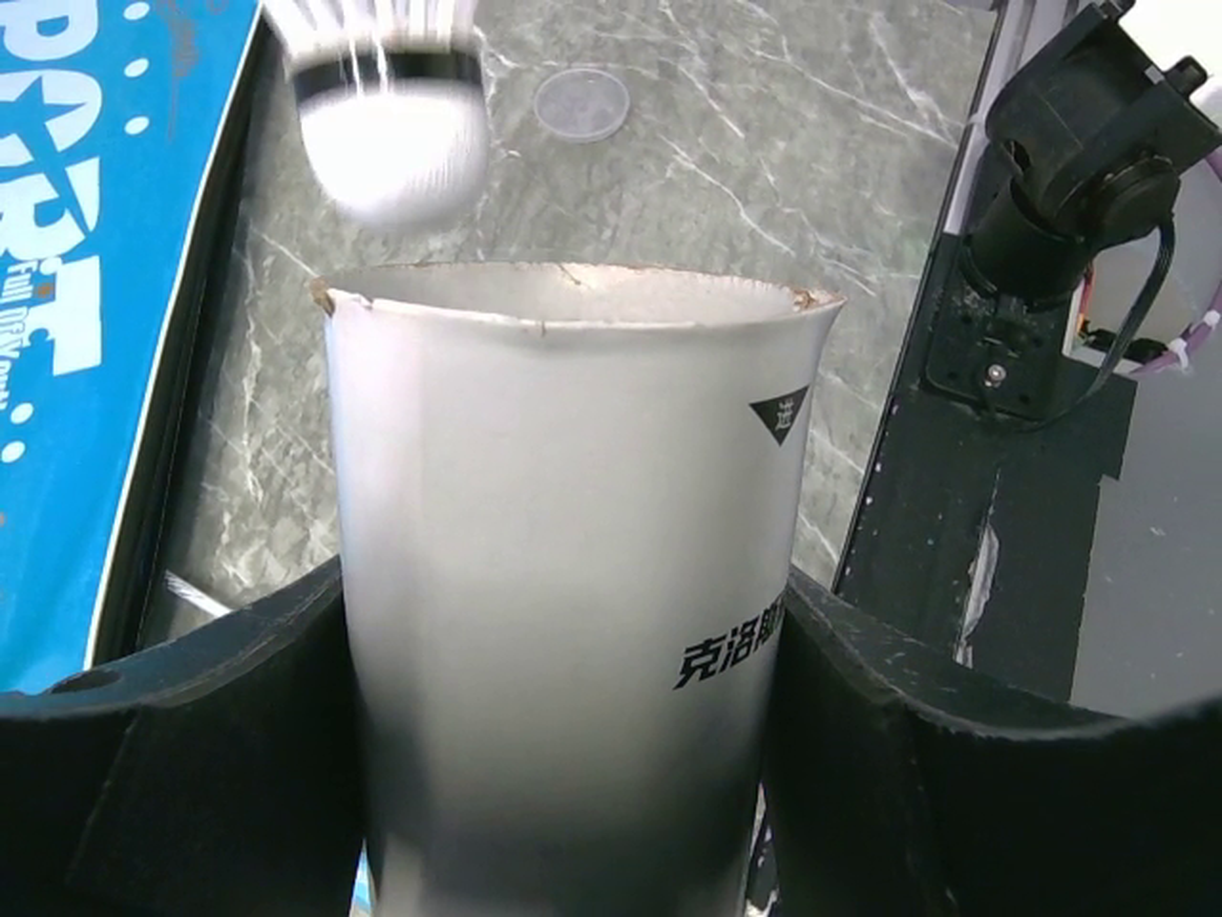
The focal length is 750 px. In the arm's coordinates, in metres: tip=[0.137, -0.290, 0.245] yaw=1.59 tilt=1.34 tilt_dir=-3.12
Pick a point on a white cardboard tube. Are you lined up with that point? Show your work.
White cardboard tube: at (573, 574)
Going straight down, the gripper lands at: (602, 715)
Gap right in the picture ≈ 0.003 m
Gap up in the picture ≈ -0.027 m (measured in the arm's xy plane; from this camera angle, the point appears above the landing spot)
Picture right, in the arm's axes = (cos(yaw), sin(yaw)) = (cos(1.59), sin(1.59)) = (-0.019, 1.000)
Picture up, in the arm's axes = (-sin(yaw), cos(yaw)) = (-1.000, -0.019)
Move = gap right × picture right + gap up × picture up = 0.003 × (-0.019, 1.000) + (-0.027) × (-1.000, -0.019) = (0.027, 0.004) m
Target = tip + move = (0.137, -0.290) + (0.027, 0.004) = (0.164, -0.286) m
Distance to move = √(0.027² + 0.004²) = 0.027 m
Lined up (within 0.02 m)? 0.027 ≥ 0.02, so no
